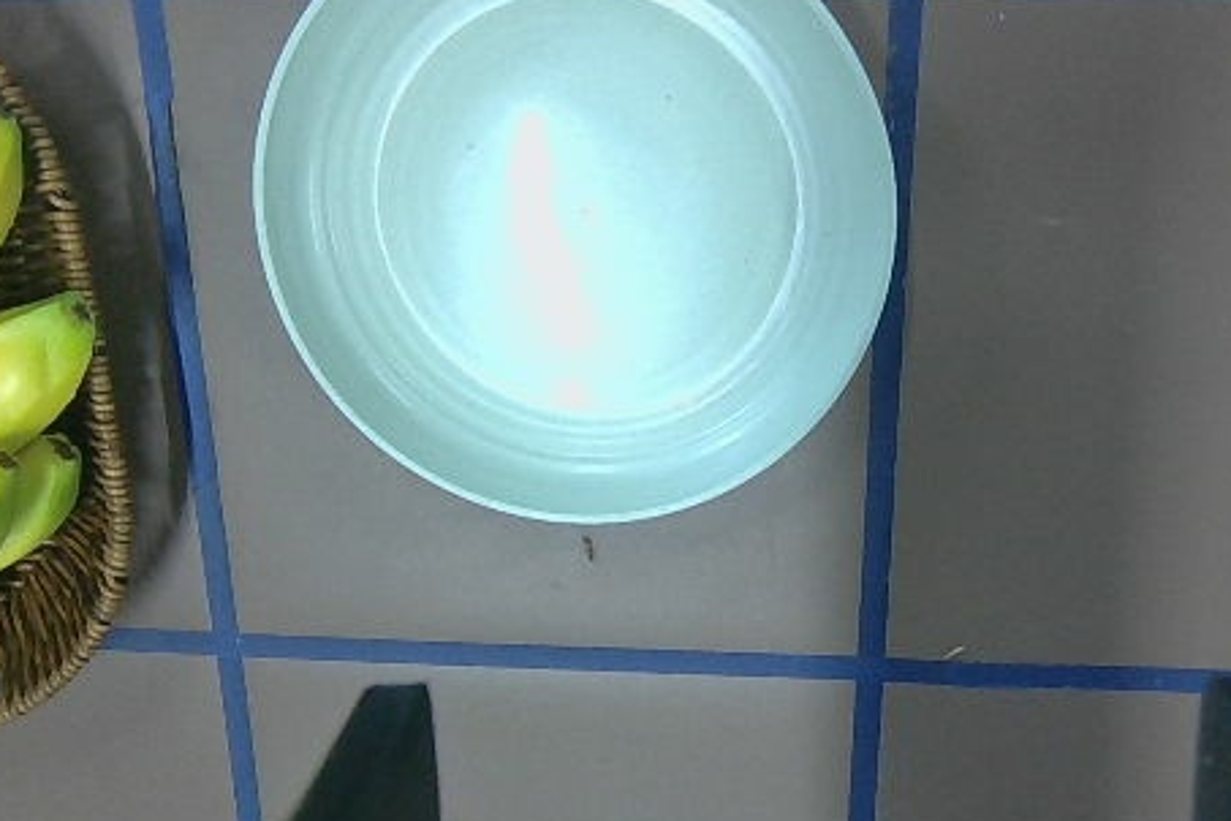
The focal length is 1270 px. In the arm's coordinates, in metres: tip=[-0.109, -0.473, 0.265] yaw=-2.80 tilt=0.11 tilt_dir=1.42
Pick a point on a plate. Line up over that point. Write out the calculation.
Plate: pixel (577, 172)
Spot straight below the gripper: (817, 283)
Offset right in the image ~ -0.076 m
Offset up in the image ~ 0.034 m
Image right, in the arm's axes = (cos(yaw), sin(yaw)) = (cos(-2.80), sin(-2.80)) = (-0.942, -0.335)
Image up, in the arm's axes = (-sin(yaw), cos(yaw)) = (0.335, -0.942)
Move = offset right * image right + offset up * image up = -0.076 * (-0.942, -0.335) + 0.034 * (0.335, -0.942) = (0.083, -0.007) m
New position = tip + move = (-0.109, -0.473) + (0.083, -0.007) = (-0.026, -0.480) m
Distance to move = sqrt(0.083**2 + (-0.007)**2) = 0.083 m
Lined up to begin with (within 0.02 m)? 0.083 >= 0.02, so no
